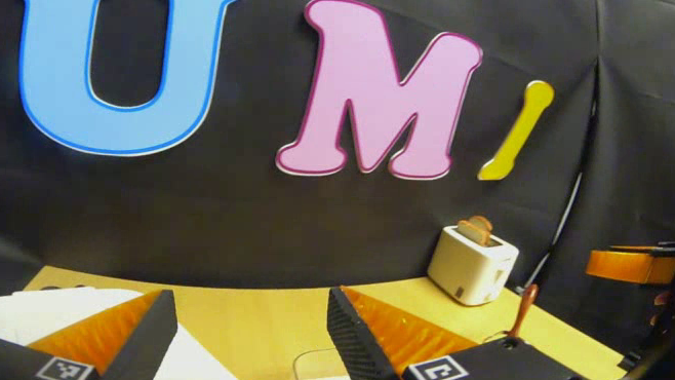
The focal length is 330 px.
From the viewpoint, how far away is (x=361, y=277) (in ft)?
2.37

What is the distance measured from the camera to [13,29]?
222 mm

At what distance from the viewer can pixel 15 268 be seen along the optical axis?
399 mm

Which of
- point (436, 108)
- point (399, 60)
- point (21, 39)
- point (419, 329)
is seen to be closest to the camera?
point (419, 329)

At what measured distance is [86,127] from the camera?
331 millimetres

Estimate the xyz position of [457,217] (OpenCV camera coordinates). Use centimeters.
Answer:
(26.7, 7.3, 69.5)

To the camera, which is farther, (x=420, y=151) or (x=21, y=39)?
(x=420, y=151)

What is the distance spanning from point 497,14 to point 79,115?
0.74 m

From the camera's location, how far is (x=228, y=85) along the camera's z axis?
0.40 metres

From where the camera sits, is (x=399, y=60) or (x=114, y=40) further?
(x=399, y=60)

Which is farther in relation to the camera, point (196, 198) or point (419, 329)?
point (196, 198)

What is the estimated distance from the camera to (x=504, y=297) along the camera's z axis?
0.75m

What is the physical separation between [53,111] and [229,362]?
526mm

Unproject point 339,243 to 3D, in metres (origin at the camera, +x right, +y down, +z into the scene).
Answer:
(0.006, 0.119, 0.636)

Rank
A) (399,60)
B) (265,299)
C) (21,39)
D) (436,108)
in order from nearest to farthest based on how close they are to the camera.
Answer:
(21,39) < (399,60) < (436,108) < (265,299)

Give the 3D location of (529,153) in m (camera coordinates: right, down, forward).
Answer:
(0.451, -0.073, 0.662)

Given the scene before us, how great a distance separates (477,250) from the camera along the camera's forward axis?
0.66 m

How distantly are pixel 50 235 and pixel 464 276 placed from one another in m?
0.84

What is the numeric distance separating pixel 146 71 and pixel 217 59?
99 mm

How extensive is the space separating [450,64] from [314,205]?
1.188ft

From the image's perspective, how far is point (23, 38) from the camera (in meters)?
0.23

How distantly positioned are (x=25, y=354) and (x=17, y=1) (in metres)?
0.50

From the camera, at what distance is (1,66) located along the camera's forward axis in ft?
0.78
